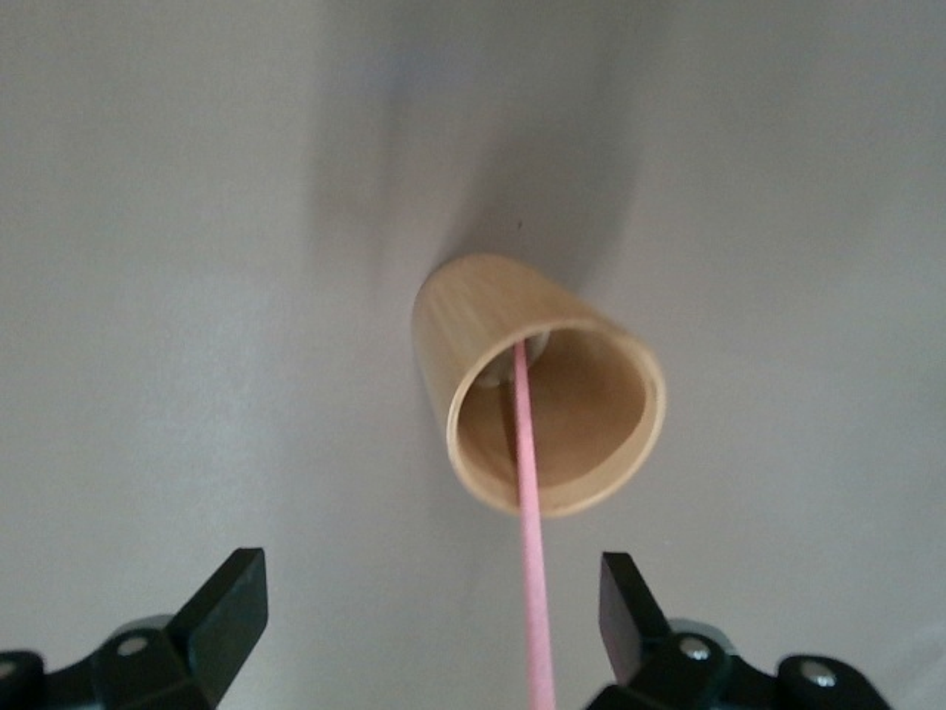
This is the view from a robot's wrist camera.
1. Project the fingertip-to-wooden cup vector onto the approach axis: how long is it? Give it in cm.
10.1 centimetres.
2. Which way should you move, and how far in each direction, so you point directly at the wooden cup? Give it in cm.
Right 6.8 centimetres; up 3.3 centimetres.
